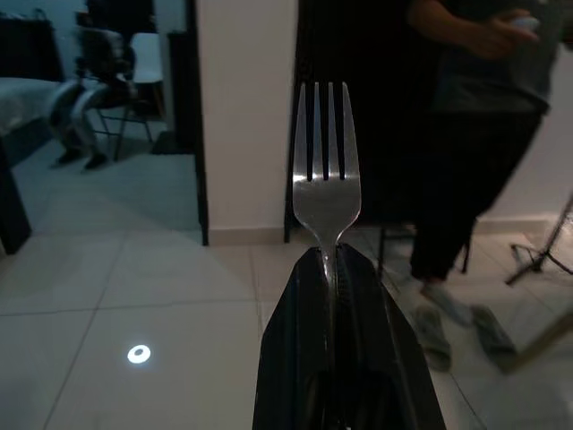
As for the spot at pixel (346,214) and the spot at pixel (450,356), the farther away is the spot at pixel (450,356).
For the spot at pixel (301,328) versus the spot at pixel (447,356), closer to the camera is the spot at pixel (301,328).
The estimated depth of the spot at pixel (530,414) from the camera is 89 centimeters.
